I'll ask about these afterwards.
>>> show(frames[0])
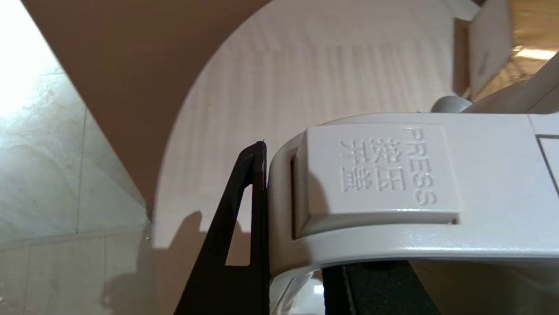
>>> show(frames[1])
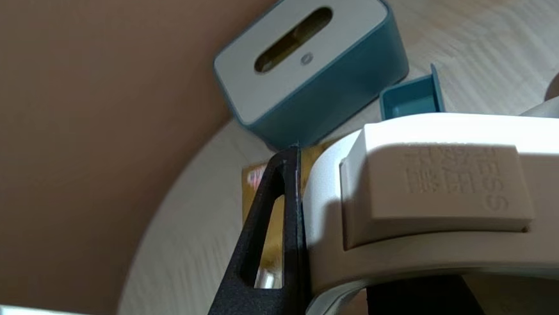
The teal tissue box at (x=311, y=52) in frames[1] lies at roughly 38.9 cm from the camera.
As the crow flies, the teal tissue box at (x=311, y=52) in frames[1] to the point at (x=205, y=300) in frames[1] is 29.0 cm.
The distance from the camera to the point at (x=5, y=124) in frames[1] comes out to 41.8 cm.
